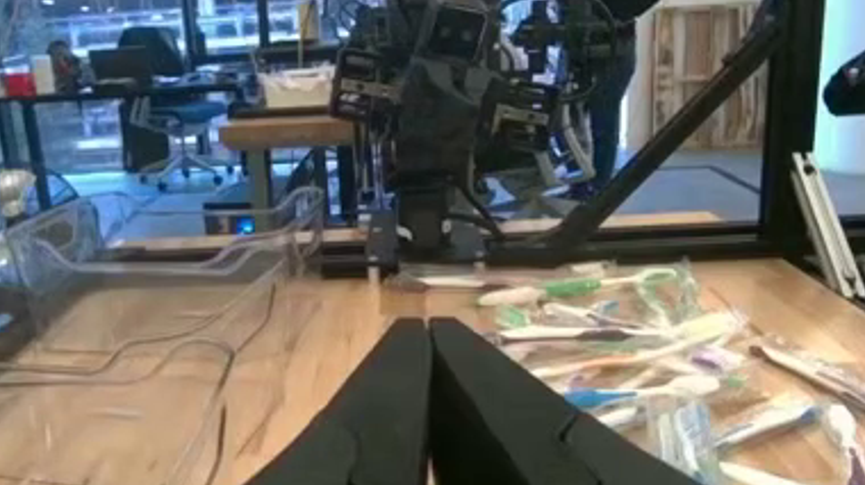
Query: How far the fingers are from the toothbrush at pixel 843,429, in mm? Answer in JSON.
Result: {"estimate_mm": 434}
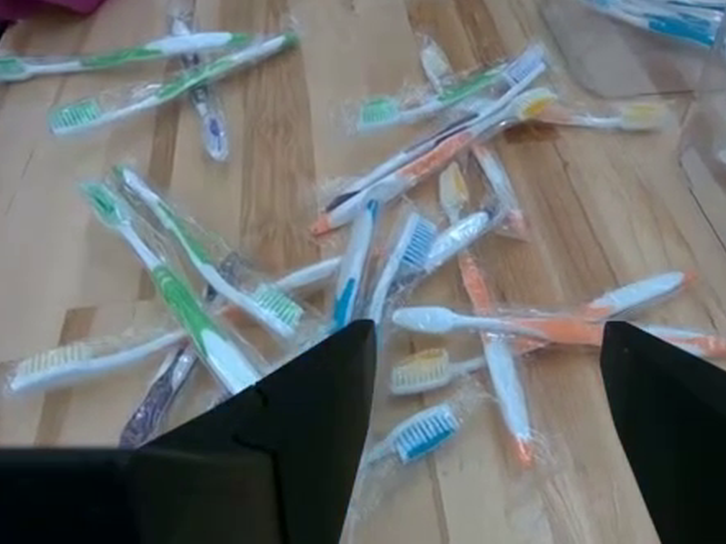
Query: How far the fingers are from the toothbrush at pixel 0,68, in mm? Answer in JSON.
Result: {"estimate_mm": 448}
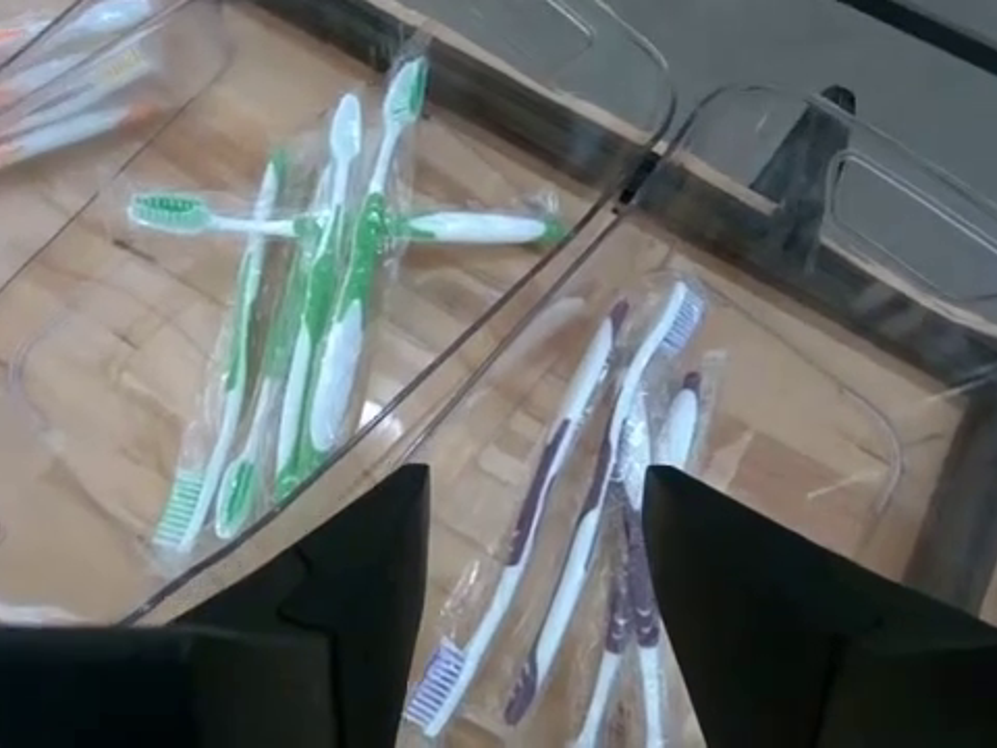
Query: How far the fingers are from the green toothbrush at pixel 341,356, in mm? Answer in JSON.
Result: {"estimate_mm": 169}
